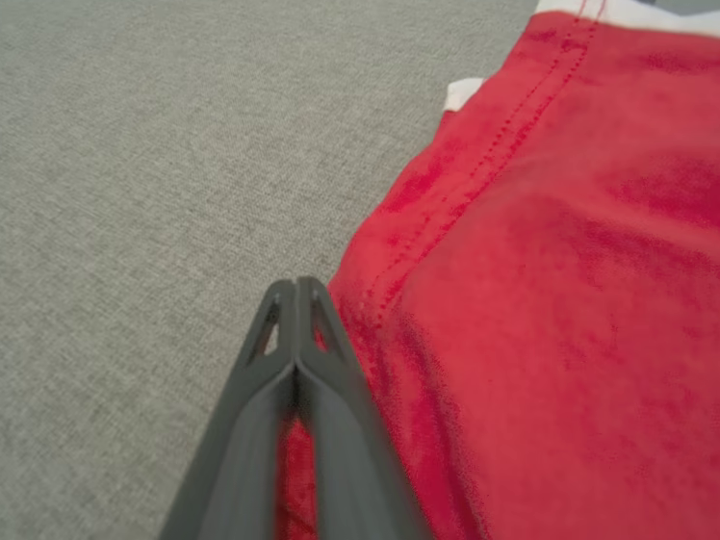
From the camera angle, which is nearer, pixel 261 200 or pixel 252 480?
pixel 252 480

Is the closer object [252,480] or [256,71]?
[252,480]

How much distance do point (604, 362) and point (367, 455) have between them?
0.044 metres

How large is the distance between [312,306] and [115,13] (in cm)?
25.4

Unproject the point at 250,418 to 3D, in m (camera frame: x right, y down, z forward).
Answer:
(-0.016, 0.022, 0.068)

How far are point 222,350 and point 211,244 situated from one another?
36mm

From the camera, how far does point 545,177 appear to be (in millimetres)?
101

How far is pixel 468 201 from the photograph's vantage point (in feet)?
0.384

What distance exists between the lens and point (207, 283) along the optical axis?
12.7 centimetres

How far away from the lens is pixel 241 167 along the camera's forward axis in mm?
157

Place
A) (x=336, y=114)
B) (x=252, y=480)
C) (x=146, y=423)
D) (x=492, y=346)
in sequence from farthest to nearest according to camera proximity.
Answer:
1. (x=336, y=114)
2. (x=146, y=423)
3. (x=492, y=346)
4. (x=252, y=480)

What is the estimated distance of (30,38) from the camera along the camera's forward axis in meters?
0.232

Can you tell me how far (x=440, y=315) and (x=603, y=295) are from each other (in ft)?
0.085

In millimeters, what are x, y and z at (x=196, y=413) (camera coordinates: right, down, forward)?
(-37, 33, 106)

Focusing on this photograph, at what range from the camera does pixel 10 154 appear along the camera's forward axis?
0.544ft

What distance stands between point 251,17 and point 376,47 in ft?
0.248

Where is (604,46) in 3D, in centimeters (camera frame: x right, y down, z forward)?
(6.3, -5.8, 13.2)

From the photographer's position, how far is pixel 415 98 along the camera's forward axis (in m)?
0.184

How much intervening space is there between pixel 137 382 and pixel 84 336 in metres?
0.022

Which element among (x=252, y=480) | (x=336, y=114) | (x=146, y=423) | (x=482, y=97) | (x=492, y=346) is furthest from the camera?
(x=336, y=114)

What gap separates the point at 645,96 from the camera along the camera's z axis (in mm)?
118

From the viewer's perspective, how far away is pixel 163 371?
0.367 ft

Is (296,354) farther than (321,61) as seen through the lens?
No
